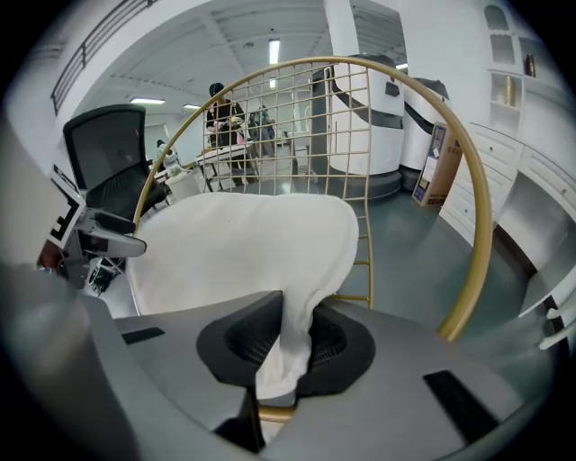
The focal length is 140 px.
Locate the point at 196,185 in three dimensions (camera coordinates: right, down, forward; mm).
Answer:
(-1043, -474, 1331)

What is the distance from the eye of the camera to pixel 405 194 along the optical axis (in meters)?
1.051

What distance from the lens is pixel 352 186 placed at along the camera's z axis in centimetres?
94.1

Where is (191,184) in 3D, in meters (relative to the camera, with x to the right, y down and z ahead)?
(-1.043, -0.467, 1.235)

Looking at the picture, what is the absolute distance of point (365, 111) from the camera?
0.612 m

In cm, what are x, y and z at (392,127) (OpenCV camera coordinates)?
(72.0, -69.9, 68.0)

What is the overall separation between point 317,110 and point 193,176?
1.387 meters

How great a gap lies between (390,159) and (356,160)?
0.979ft

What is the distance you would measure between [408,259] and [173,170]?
208.3 cm

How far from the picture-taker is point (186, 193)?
1.219m

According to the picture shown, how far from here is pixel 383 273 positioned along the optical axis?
58.6 cm

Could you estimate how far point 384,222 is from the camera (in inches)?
32.44

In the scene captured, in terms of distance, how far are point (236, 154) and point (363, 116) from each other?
139.2 centimetres

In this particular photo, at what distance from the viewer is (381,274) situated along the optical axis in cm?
58.6

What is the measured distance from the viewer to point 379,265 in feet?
2.039

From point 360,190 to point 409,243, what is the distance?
0.486 meters

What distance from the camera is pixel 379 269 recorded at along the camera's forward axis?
0.605 meters
